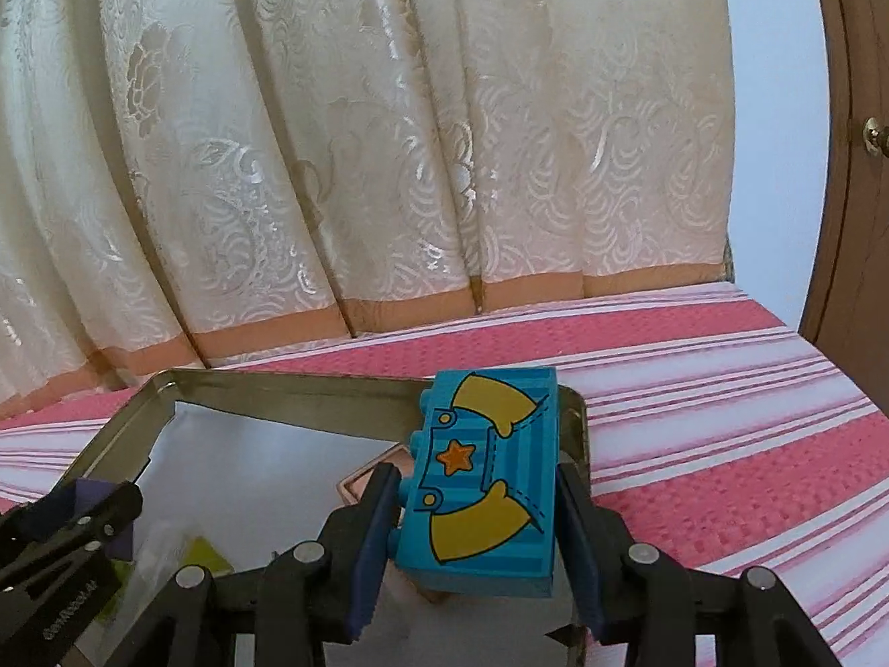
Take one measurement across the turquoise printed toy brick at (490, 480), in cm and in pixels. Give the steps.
True size ≈ 3.7 cm
Edges: (411, 477), (554, 483)
Size in the image = sqrt((554 - 411)^2 + (483 - 477)^2) = 143 px
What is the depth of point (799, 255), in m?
0.423
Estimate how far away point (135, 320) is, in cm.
28.7
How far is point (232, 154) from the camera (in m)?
0.230
